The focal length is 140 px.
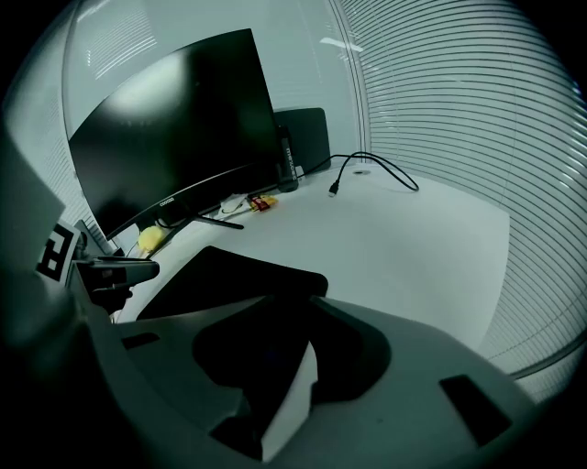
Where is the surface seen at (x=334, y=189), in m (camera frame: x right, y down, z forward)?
(0.101, -0.111, 0.340)

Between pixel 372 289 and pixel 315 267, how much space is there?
0.076 metres

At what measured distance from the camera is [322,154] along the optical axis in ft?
1.604

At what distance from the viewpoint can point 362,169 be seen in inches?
20.39

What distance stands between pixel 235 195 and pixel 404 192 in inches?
18.71

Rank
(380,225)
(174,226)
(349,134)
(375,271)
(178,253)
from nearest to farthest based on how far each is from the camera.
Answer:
(375,271) < (380,225) < (178,253) < (174,226) < (349,134)

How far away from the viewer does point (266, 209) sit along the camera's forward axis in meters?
0.354

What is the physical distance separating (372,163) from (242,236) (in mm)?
691

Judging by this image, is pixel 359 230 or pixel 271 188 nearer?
pixel 359 230

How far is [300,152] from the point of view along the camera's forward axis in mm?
452

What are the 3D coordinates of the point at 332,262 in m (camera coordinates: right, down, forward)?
(0.051, 0.041, 0.182)

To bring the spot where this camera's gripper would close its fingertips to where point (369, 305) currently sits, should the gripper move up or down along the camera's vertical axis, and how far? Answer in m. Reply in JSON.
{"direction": "down", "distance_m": 0.024}

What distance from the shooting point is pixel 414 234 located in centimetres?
18.8

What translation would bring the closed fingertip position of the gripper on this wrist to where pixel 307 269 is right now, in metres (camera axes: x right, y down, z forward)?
(0.024, -0.003, 0.073)

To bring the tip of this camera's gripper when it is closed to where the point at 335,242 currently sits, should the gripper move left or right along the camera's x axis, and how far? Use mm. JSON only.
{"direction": "right", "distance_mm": 70}

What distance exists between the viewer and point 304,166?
48.6 centimetres

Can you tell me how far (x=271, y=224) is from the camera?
0.946ft

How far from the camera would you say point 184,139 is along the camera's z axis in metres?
0.218

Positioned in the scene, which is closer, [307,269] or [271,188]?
[307,269]

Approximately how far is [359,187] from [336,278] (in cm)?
31.1

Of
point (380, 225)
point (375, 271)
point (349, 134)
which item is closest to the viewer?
point (375, 271)

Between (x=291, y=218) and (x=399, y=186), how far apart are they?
0.329 meters

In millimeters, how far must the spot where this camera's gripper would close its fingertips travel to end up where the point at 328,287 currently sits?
67

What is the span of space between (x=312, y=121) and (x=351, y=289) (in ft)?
1.721

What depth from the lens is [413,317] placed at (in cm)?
10.2

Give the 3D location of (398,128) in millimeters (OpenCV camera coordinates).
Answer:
(407, -409, 392)
